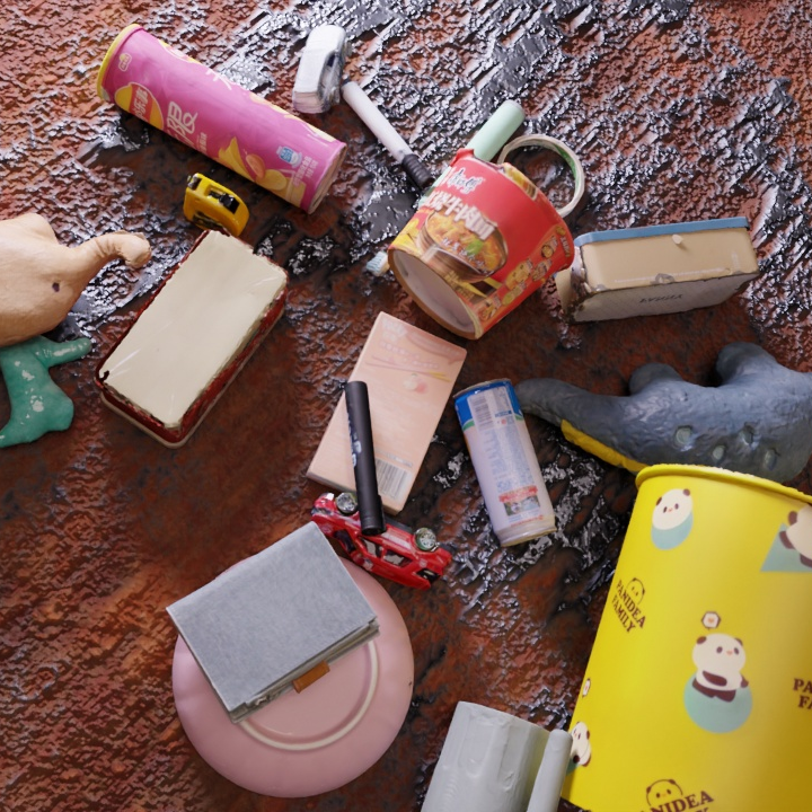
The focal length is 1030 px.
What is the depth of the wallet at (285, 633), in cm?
77.5
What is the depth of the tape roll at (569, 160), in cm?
97.4
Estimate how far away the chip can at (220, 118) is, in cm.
90.1
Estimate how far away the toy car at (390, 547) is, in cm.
83.6
